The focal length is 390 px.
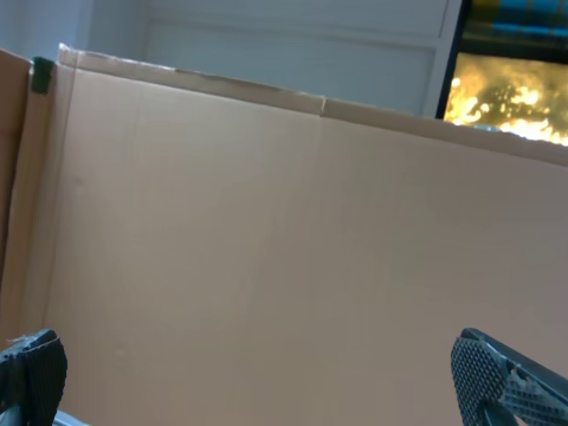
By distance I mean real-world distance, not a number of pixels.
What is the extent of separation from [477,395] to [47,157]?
809 millimetres

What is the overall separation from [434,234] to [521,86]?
1843 mm

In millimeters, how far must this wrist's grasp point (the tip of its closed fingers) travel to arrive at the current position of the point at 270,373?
666

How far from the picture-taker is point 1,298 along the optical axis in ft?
2.183

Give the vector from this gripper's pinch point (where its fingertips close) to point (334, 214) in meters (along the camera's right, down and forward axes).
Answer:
(0.092, -0.031, 0.573)

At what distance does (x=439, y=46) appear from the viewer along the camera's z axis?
204.6 centimetres

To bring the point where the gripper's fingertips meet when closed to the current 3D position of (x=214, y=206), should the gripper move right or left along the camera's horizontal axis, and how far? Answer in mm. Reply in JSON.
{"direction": "left", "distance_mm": 120}

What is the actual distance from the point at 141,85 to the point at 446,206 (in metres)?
0.577

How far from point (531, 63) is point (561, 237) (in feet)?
5.961

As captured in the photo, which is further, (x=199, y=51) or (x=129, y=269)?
(x=199, y=51)

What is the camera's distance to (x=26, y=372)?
0.261ft

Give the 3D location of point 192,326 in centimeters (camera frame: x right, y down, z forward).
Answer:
(-17.4, 21.4, 71.8)

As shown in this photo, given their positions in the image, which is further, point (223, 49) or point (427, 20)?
point (223, 49)

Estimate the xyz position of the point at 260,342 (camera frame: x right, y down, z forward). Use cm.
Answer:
(-4.3, 23.8, 70.4)

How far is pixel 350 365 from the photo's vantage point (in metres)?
0.687

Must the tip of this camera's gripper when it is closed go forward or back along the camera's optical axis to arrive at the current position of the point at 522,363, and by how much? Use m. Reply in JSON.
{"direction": "back", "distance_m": 0.020}

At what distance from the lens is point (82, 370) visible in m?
0.757

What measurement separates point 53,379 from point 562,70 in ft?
8.311

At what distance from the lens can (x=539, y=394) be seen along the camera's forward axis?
68mm

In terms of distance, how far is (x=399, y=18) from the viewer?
2.064m

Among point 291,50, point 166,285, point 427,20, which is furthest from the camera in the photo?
point 291,50

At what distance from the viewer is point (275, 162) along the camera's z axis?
673 mm

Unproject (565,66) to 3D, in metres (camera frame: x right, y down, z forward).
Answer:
(1.420, -0.741, 2.005)

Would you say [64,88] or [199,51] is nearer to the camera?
[64,88]

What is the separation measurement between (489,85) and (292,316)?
1945 mm

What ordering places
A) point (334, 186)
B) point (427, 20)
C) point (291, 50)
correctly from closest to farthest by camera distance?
point (334, 186) < point (427, 20) < point (291, 50)

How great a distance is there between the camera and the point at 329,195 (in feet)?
2.185
